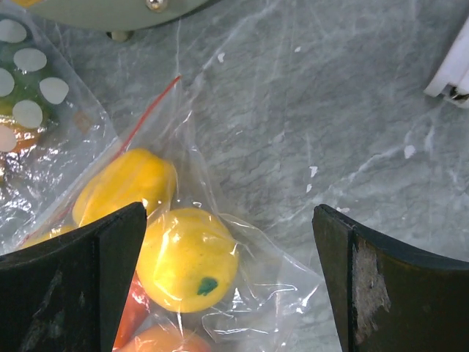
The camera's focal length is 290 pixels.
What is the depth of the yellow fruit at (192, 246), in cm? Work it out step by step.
True size ≈ 7.6 cm
Endpoints: (174, 312), (203, 210)
Size in pixels = sqrt((203 - 174)^2 + (312 - 210)^2) = 106 px
Depth = focal length * true size / size in pixels = 290 * 7.6 / 106 = 20.8 cm
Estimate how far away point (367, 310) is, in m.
0.086
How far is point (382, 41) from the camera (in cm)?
24.7
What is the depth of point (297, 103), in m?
0.264
